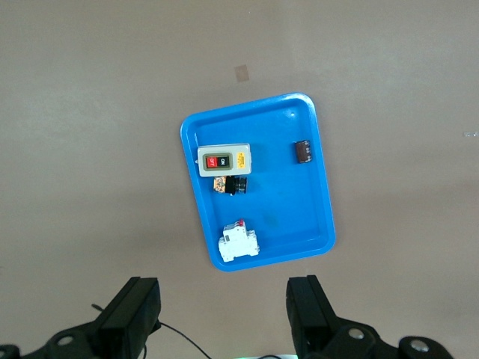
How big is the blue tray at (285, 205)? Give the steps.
Real span ~ 32.7 cm
Opposite edges: (243, 103), (276, 262)
Span in the image = sqrt((276 - 243)**2 + (262 - 103)**2) = 162 px
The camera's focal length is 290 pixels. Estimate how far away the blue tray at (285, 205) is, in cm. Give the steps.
Depth = focal length * real span / span in the image = 290 * 32.7 / 162 = 58.5 cm
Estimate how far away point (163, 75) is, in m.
0.568
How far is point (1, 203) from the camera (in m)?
0.622
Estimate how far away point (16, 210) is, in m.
0.625
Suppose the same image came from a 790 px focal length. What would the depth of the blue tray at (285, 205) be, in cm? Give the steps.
Depth = focal length * real span / span in the image = 790 * 32.7 / 162 = 159.5 cm
